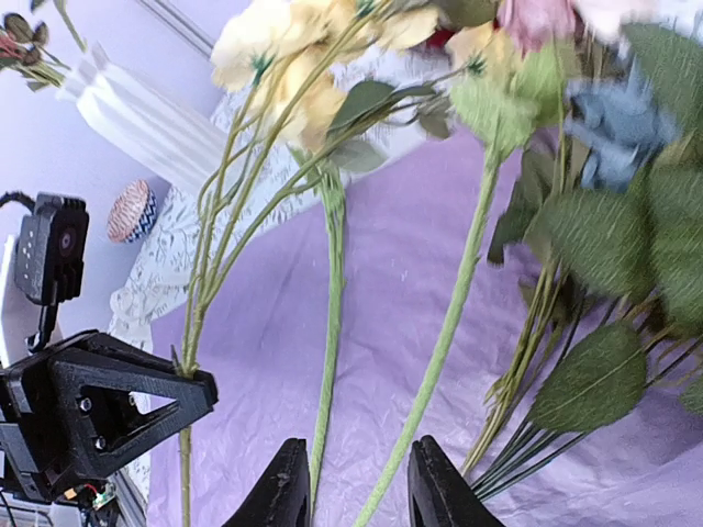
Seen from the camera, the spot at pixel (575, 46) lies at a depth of 12.9 cm.
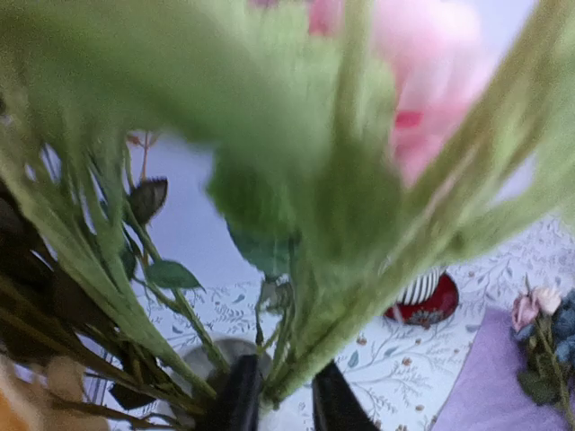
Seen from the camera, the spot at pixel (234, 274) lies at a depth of 53.3 cm.
